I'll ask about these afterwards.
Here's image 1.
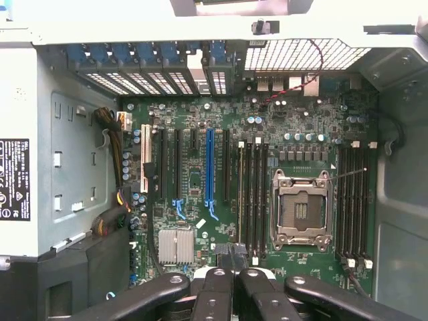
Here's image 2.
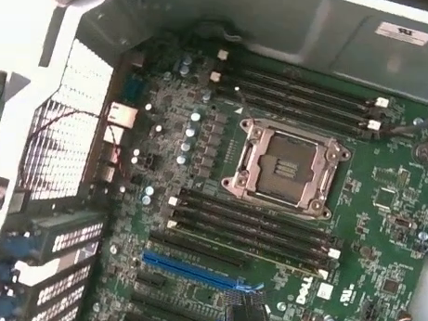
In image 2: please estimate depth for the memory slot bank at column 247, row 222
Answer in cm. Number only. 32.9
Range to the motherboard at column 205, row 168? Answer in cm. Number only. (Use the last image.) 33.5
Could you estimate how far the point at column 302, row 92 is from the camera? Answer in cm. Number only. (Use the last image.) 32.9
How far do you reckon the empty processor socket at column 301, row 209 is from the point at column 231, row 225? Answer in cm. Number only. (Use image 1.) 9.0
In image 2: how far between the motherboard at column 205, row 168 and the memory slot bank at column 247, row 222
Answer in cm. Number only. 6.3
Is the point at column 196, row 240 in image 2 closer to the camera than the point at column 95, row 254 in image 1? No
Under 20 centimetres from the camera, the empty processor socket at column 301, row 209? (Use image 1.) No
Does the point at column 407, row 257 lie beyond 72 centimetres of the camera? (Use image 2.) No
